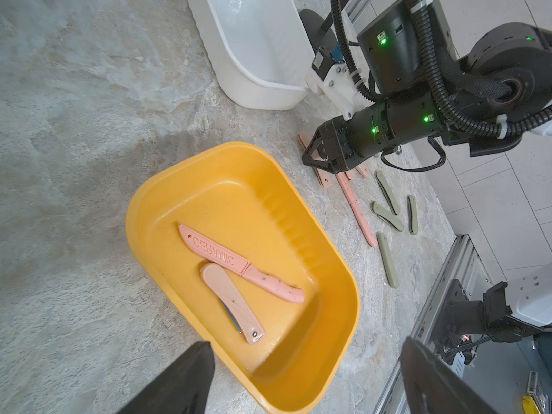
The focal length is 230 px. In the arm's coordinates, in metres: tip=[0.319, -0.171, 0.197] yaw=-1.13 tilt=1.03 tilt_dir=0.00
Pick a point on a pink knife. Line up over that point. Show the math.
Pink knife: at (208, 249)
Where the gripper would land: (201, 336)
Error right in the picture: about -0.009 m, after correcting for the viewing angle (in raw pixels, the point is right of the landing spot)
Error up in the picture: about 0.079 m
Picture right, in the arm's axes = (cos(yaw), sin(yaw)) = (cos(-1.13), sin(-1.13)) = (0.427, -0.904)
Picture up, in the arm's axes = (-sin(yaw), cos(yaw)) = (0.904, 0.427)
Move = error right * picture right + error up * picture up = -0.009 * (0.427, -0.904) + 0.079 * (0.904, 0.427) = (0.068, 0.042) m
Target = tip + move = (0.319, -0.171) + (0.068, 0.042) = (0.387, -0.129) m
Length of the move = sqrt(0.068^2 + 0.042^2) = 0.080 m
Lined up already (within 0.02 m)? 0.080 >= 0.02, so no
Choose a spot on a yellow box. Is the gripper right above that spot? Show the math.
Yellow box: at (229, 193)
Where the gripper would land: (201, 336)
Error right in the picture: about 0.004 m
Error up in the picture: about 0.149 m
Picture right, in the arm's axes = (cos(yaw), sin(yaw)) = (cos(-1.13), sin(-1.13)) = (0.427, -0.904)
Picture up, in the arm's axes = (-sin(yaw), cos(yaw)) = (0.904, 0.427)
Move = error right * picture right + error up * picture up = 0.004 * (0.427, -0.904) + 0.149 * (0.904, 0.427) = (0.136, 0.060) m
Target = tip + move = (0.319, -0.171) + (0.136, 0.060) = (0.455, -0.111) m
Length of the move = sqrt(0.136^2 + 0.060^2) = 0.149 m
Lined up (within 0.02 m)? 0.149 >= 0.02, so no
